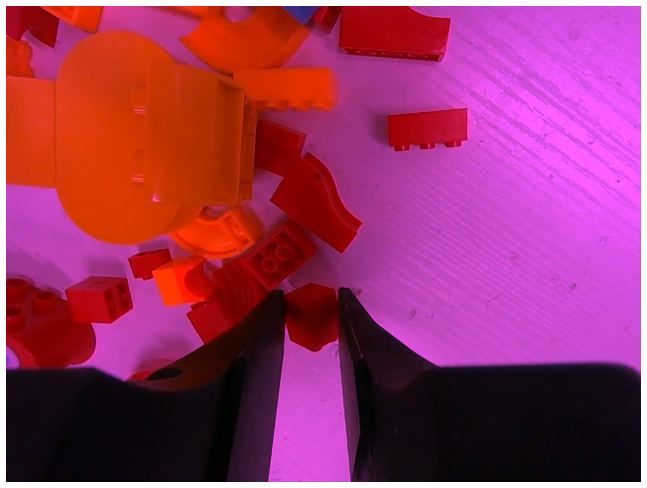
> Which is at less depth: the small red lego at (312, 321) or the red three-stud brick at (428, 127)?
the red three-stud brick
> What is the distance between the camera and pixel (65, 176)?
~11.7 cm
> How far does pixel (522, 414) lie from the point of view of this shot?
~3.1 cm
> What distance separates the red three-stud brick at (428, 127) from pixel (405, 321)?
~7.7 cm
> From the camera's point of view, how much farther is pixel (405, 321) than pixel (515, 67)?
~3.5 cm
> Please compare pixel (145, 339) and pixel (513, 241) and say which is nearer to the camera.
pixel (513, 241)
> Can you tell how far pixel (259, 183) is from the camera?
~15.1 cm
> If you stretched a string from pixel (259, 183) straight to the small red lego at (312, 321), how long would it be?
~5.6 cm
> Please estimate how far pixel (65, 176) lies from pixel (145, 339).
~9.8 cm
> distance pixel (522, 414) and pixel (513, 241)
~12.0 cm
